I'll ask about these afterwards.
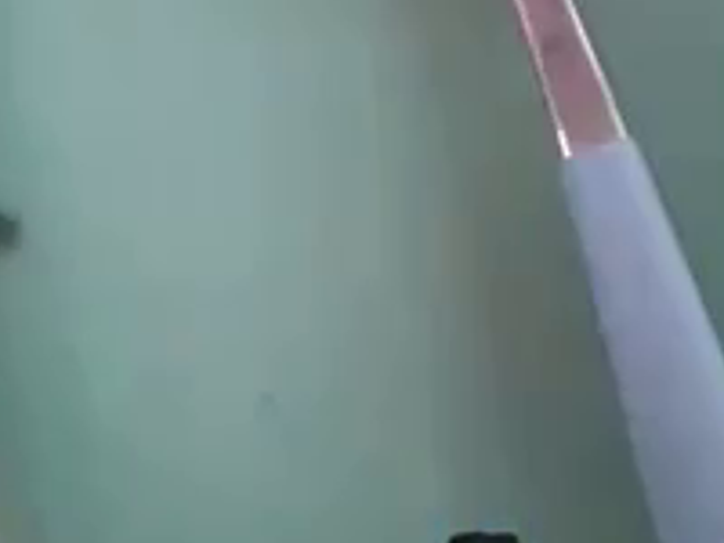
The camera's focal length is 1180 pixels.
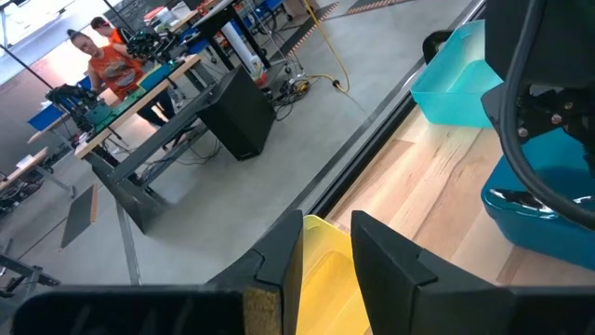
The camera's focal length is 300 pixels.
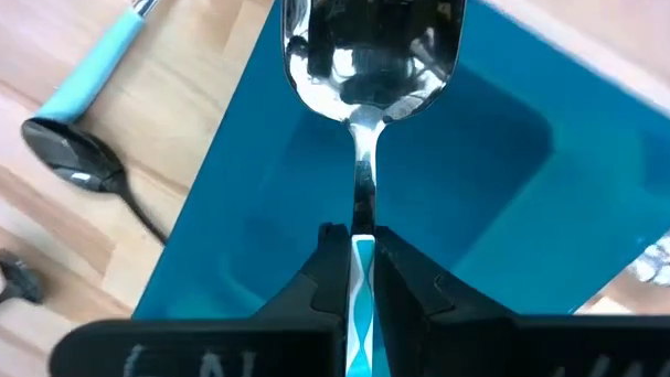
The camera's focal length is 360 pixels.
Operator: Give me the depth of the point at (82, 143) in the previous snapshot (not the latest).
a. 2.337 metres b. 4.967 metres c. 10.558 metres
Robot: a
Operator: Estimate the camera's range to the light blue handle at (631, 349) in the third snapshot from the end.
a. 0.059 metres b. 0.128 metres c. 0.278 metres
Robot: b
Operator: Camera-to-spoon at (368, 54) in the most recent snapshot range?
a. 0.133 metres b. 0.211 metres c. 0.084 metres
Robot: c
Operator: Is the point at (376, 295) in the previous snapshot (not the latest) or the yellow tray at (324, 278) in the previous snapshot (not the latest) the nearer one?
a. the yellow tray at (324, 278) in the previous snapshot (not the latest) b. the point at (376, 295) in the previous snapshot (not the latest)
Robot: b
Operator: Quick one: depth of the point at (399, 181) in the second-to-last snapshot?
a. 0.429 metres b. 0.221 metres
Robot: a
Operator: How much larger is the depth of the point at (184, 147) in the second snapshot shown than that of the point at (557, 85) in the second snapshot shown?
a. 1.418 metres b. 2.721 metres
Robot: b
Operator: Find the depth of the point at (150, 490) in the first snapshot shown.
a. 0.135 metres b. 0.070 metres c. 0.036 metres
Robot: a
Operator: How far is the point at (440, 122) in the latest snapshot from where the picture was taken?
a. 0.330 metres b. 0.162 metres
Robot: b
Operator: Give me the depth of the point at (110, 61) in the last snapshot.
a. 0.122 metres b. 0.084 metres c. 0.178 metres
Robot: c
